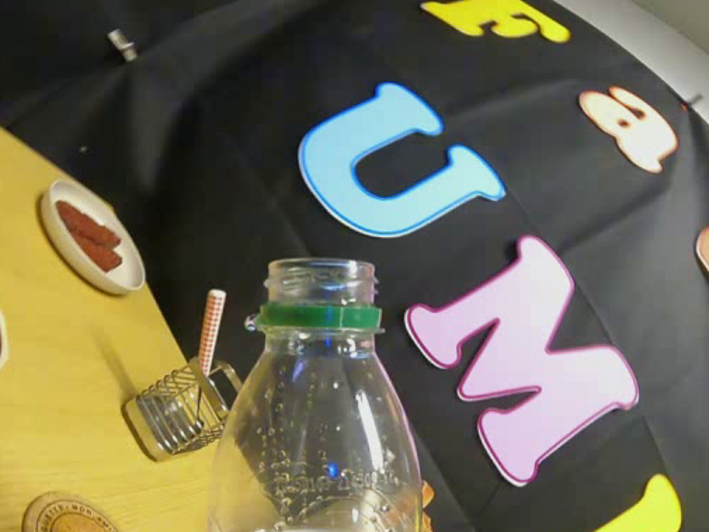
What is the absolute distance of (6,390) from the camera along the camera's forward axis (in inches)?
10.83

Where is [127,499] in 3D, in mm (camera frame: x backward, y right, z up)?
(-294, -186, -210)

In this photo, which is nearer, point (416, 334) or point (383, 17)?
point (416, 334)

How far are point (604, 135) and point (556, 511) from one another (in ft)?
2.65

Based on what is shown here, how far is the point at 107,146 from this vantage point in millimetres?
840

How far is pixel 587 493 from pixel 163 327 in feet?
2.43

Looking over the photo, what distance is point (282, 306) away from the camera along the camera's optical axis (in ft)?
0.36

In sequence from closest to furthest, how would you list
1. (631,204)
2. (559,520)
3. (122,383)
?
(122,383) → (559,520) → (631,204)

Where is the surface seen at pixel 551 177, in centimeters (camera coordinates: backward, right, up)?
(-77.2, 35.3, 19.7)

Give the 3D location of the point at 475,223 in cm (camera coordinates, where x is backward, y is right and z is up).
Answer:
(-73.7, 19.6, 8.4)

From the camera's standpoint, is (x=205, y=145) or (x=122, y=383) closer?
(x=122, y=383)

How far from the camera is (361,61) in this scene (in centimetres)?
88.6

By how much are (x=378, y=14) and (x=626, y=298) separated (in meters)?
0.88

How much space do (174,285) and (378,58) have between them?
0.67 meters

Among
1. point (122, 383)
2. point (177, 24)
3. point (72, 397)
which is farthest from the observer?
point (177, 24)

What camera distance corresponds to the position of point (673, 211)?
754 millimetres

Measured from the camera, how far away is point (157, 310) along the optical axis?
682 mm

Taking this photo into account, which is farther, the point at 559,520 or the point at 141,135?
the point at 141,135

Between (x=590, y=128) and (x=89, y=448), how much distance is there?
1005mm

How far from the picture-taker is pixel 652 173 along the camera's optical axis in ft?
2.57

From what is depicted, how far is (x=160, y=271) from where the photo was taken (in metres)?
0.74

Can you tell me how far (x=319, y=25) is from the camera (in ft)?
3.08

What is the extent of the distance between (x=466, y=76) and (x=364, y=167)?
35.3 cm
